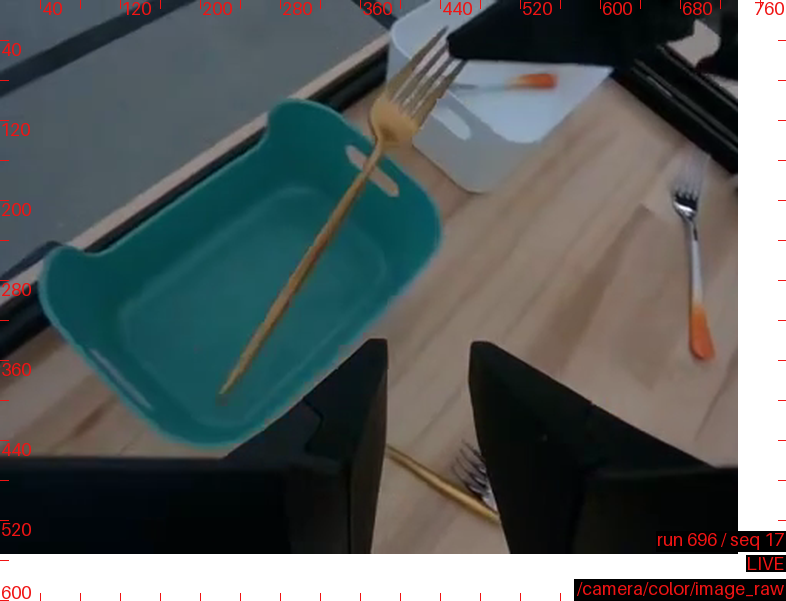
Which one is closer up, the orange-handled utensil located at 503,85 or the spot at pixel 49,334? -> The spot at pixel 49,334
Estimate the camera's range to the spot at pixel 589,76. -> 17.3 in
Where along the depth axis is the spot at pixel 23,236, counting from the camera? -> 46.0 in
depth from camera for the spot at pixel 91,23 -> 56.9 in
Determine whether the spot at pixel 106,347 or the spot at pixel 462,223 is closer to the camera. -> The spot at pixel 106,347
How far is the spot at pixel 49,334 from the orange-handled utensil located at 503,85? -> 16.6 in
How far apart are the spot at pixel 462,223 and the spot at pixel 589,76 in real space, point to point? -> 7.4 in
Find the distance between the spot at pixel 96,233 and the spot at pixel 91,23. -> 56.8 in
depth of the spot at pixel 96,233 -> 13.2 in
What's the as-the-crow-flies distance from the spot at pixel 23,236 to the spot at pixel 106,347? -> 43.1 in
